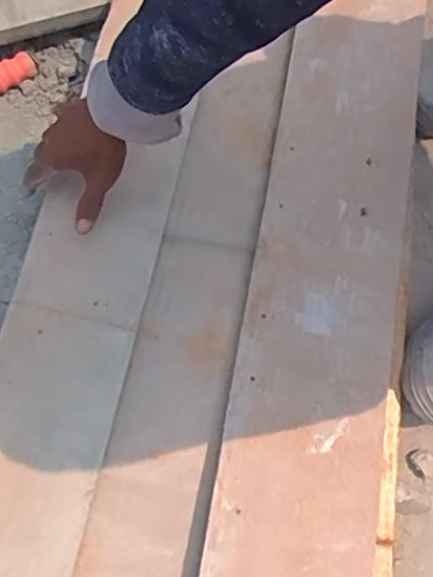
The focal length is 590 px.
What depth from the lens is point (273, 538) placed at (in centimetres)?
52.9

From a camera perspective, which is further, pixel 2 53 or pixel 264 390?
pixel 2 53

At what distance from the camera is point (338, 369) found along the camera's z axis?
0.583 metres

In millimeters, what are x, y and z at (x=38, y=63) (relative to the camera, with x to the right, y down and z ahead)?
(-223, -281, 714)

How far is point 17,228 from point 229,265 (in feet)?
0.821

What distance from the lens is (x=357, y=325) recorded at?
0.598 meters

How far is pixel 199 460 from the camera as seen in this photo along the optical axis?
1.846ft

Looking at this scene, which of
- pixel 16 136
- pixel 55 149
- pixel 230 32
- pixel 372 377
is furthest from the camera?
pixel 16 136

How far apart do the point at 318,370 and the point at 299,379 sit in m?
0.023

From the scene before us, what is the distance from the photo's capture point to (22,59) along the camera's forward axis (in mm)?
680

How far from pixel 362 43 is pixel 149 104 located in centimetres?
35.6

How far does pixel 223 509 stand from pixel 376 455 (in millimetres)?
154

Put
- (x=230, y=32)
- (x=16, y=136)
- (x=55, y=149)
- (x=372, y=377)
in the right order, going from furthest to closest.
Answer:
(x=16, y=136) → (x=372, y=377) → (x=55, y=149) → (x=230, y=32)

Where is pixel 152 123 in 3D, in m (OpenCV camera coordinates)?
(-0.054, -0.138, 0.485)

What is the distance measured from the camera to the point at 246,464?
0.543 metres

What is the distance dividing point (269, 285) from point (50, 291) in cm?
21.5

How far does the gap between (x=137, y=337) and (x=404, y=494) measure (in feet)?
1.062

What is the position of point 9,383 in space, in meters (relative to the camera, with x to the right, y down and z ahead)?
(-0.189, 0.086, 0.534)

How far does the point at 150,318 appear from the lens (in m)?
0.579

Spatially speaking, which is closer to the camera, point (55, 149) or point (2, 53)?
point (55, 149)

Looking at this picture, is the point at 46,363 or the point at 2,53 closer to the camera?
the point at 46,363

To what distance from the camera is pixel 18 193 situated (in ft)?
2.186

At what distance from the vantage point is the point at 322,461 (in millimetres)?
555
